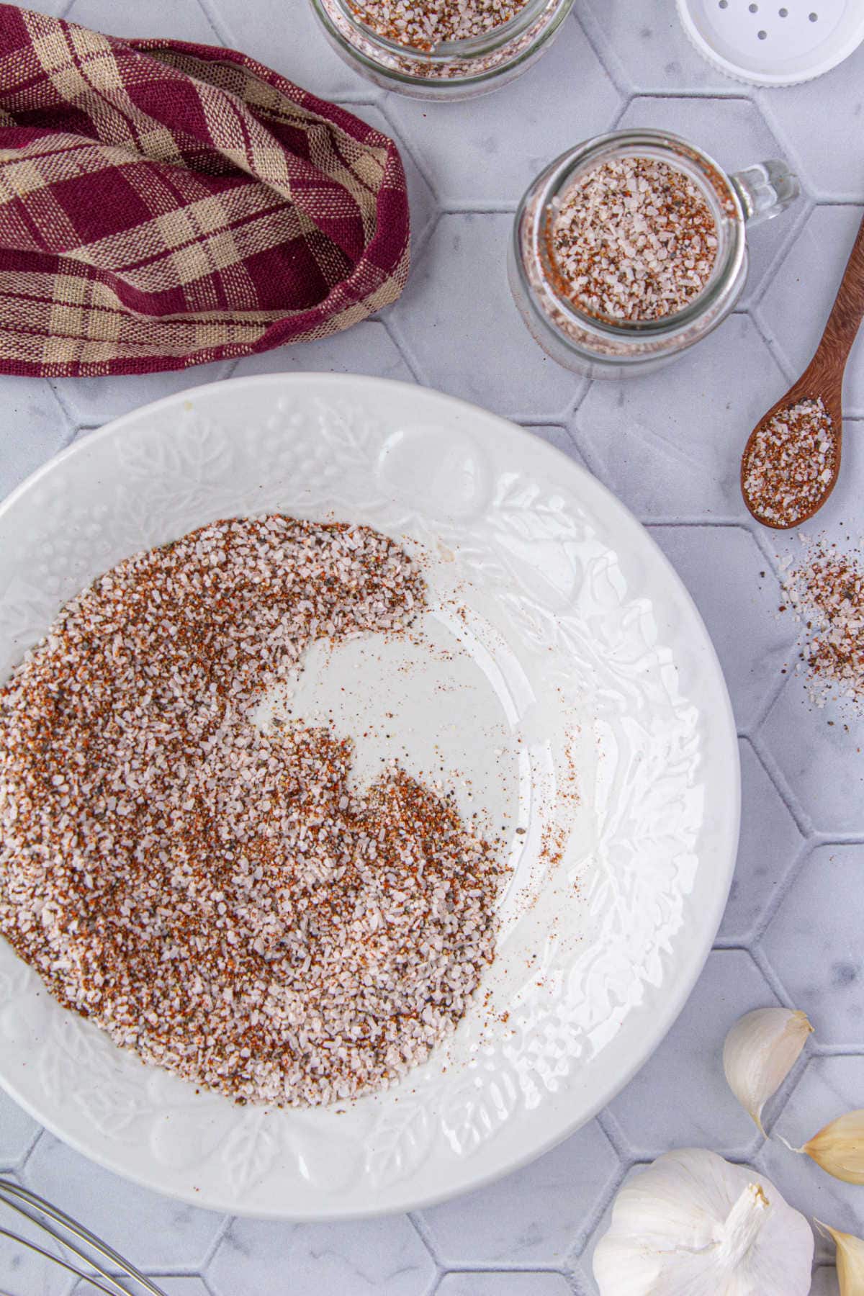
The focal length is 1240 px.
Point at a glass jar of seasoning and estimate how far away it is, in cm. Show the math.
Position in the image: (636, 249)
Edge pixels: (525, 322), (784, 163)
Span in pixels = √((784 - 525)² + (322 - 163)²) = 304 px
Real span ≈ 7.0 cm
Depth = focal length · real span / span in pixels = 1240 · 7.0 / 304 = 28.6 cm
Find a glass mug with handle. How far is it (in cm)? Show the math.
Position in the image: (648, 335)
Edge pixels: (528, 327), (785, 163)
Span in pixels = √((785 - 528)² + (327 - 163)²) = 305 px
Real span ≈ 7.0 cm
Depth = focal length · real span / span in pixels = 1240 · 7.0 / 305 = 28.5 cm
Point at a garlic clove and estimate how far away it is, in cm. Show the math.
Position in the image: (763, 1055)
Edge pixels: (741, 1104), (784, 1009)
Span in pixels = √((784 - 741)² + (1104 - 1009)²) = 104 px
Real span ≈ 2.7 cm
Depth = focal length · real span / span in pixels = 1240 · 2.7 / 104 = 32.2 cm
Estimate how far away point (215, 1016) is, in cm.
30.8
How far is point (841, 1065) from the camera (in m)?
0.335
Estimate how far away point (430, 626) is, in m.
0.322
